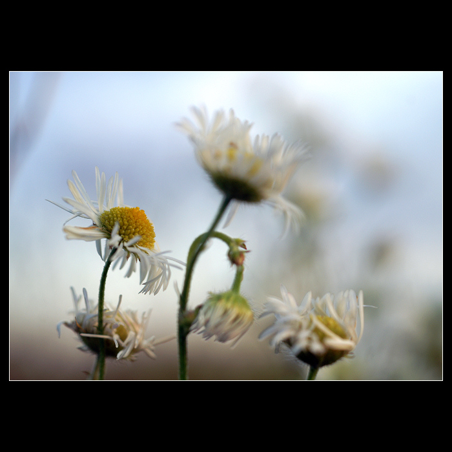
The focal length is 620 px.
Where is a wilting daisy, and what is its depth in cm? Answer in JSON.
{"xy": [117, 230], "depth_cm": 8.1}
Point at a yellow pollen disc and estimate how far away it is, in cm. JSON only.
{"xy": [130, 225], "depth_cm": 8.3}
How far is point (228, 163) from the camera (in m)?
0.067
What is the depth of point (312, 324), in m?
0.070
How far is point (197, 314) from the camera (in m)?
0.066
